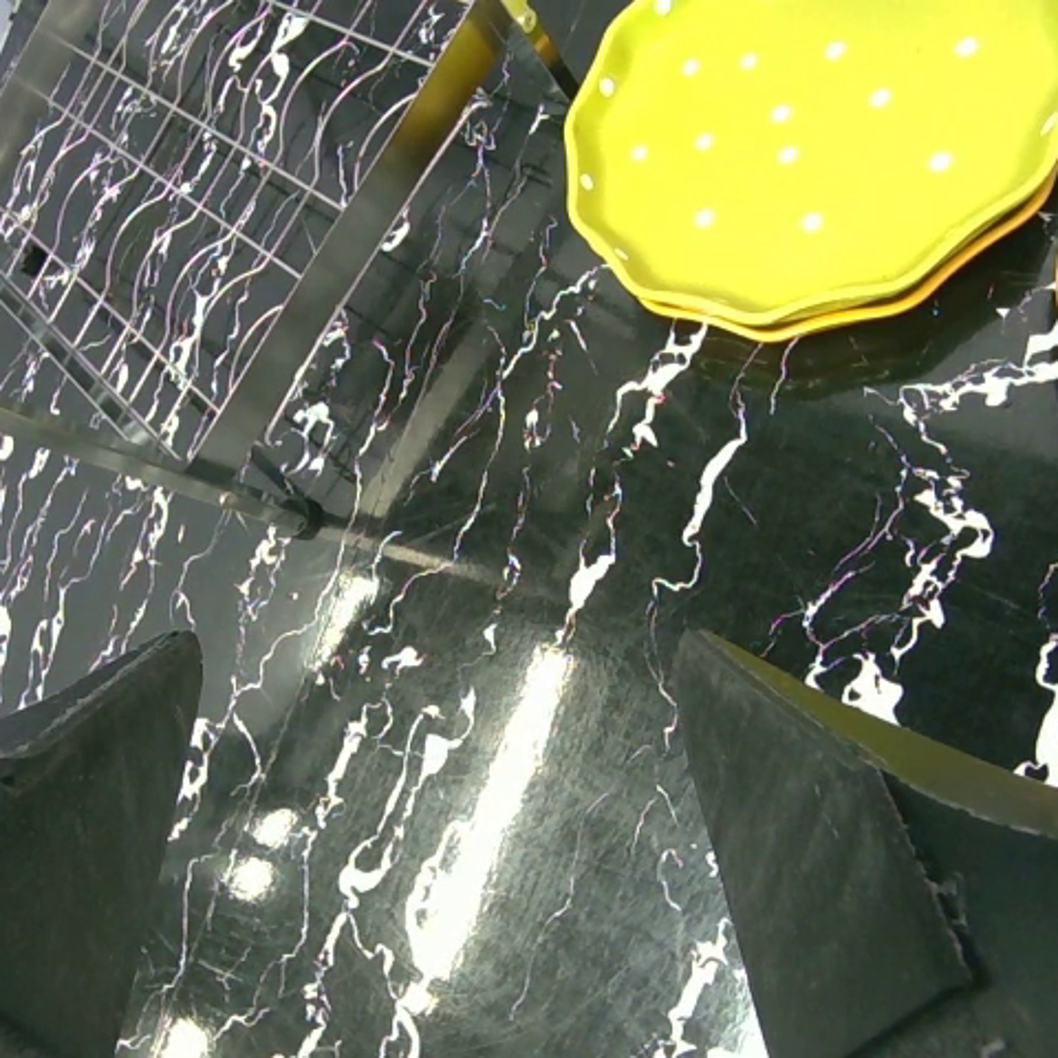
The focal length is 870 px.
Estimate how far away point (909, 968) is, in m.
0.07
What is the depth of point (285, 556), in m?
0.48
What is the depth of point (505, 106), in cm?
46.0
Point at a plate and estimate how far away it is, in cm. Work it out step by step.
Pixel: (781, 159)
Opposite edges: (569, 163), (1054, 163)
Span in pixels = 1054 - 569 = 485 px
Actual span: about 18.1 cm
Distance = focal length * actual span / span in pixels = 870 * 18.1 / 485 = 32.5 cm
